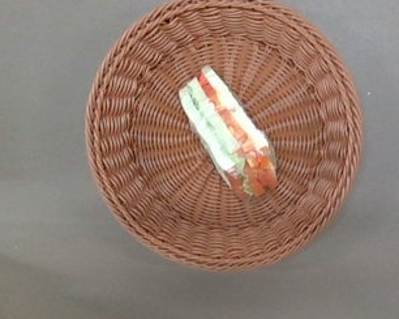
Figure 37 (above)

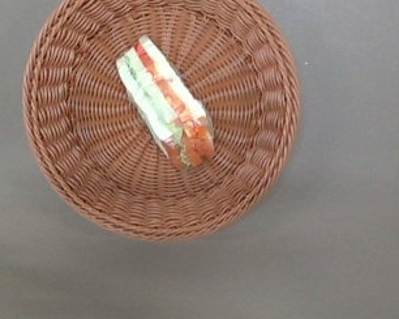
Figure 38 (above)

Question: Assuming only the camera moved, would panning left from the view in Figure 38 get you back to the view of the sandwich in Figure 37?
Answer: yes

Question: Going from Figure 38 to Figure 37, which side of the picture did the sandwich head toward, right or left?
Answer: right

